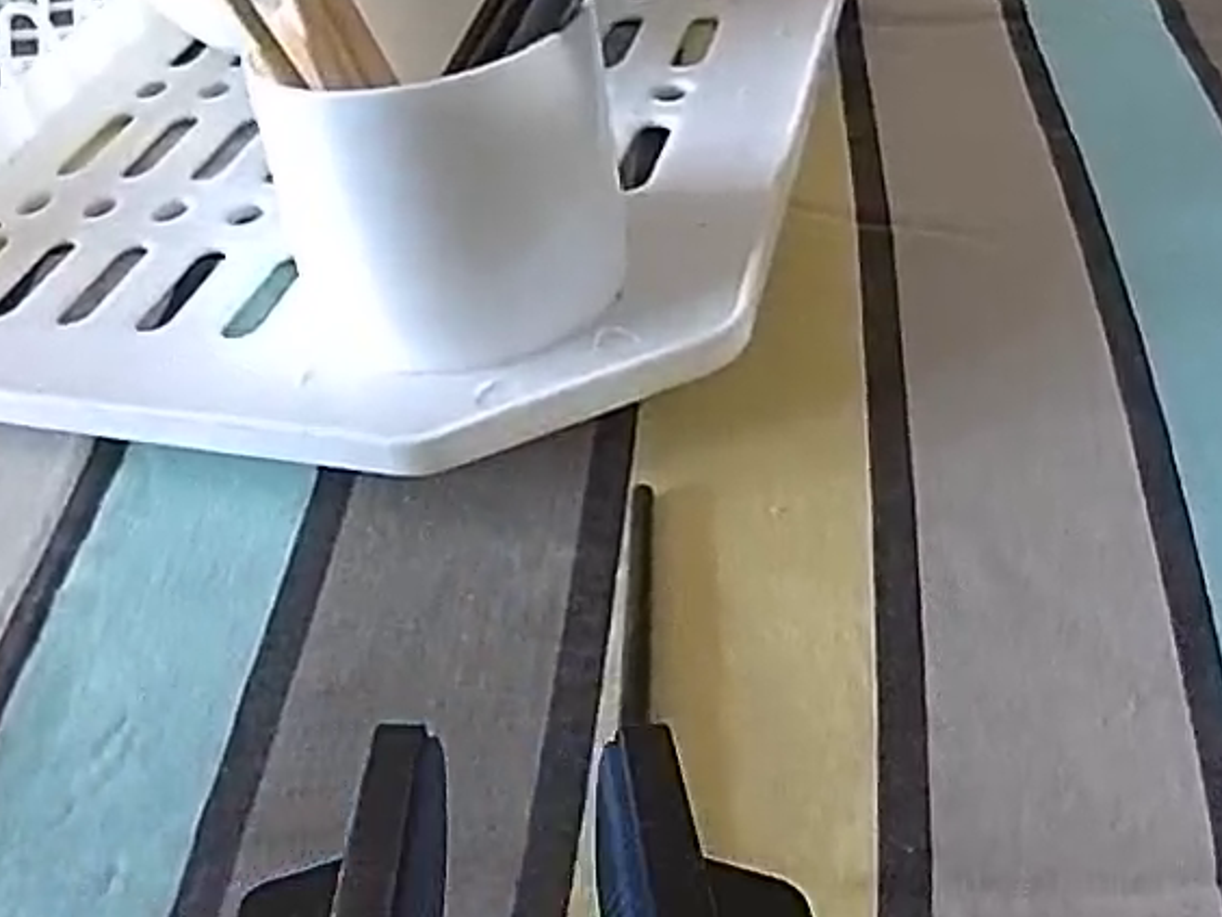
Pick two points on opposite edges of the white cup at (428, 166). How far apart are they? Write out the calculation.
Physical size ≈ 6.3 cm
Opposite edges: (276, 192), (612, 136)
Size in pixels = √((612 − 276)² + (192 − 136)²) = 341 px
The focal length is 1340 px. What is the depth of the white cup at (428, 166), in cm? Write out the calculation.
Distance from the camera = focal length × physical size / size in pixels = 1340 × 6.3 / 341 = 24.8 cm
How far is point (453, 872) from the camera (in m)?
0.190
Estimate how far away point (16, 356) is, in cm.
28.4
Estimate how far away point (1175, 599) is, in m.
0.207
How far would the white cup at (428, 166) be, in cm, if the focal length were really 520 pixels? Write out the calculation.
Distance from the camera = focal length × physical size / size in pixels = 520 × 6.3 / 341 = 9.6 cm
